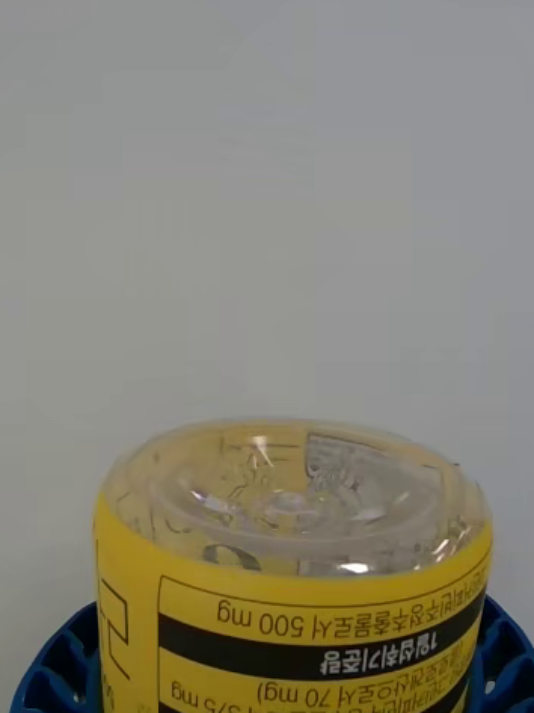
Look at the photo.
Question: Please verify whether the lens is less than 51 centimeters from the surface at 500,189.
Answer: Yes.

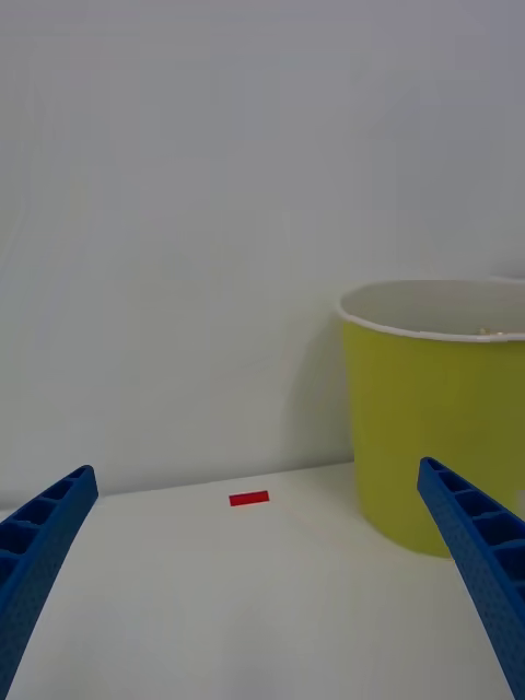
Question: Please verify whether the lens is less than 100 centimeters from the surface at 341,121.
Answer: Yes.

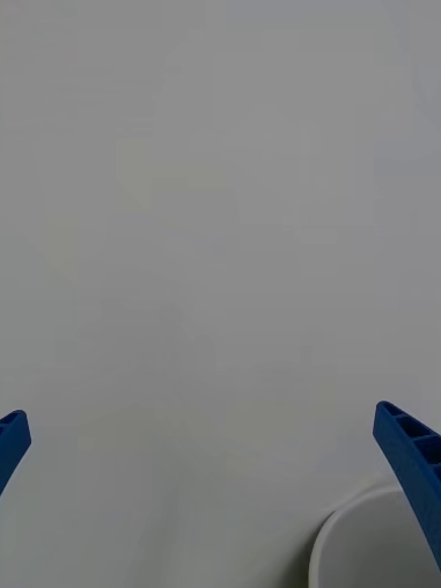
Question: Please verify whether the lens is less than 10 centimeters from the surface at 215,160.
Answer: No.

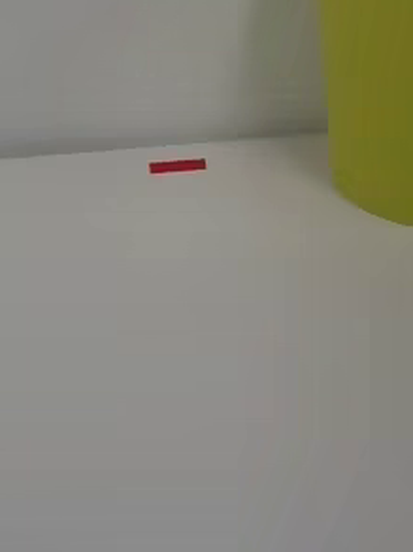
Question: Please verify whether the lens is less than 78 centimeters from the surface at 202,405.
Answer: Yes.

